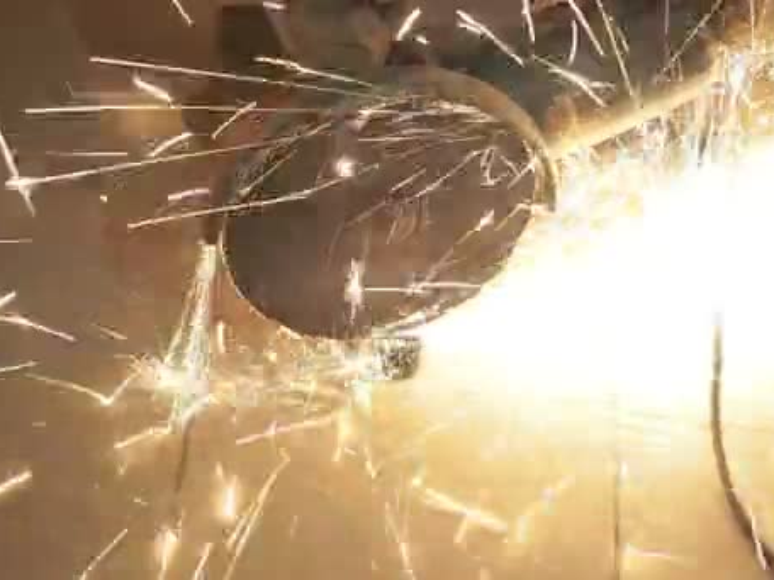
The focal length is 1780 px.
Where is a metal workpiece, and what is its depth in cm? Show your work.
Location: (384, 204)
Opposite edges: (231, 278), (537, 133)
Size in the image = sqrt((537 - 231)**2 + (278 - 133)**2) = 339 px
Real size ~ 28.0 cm
Distance from the camera = focal length * real size / size in the image = 1780 * 28.0 / 339 = 147.0 cm
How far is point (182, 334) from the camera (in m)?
1.634
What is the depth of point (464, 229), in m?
1.484
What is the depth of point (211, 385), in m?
1.619
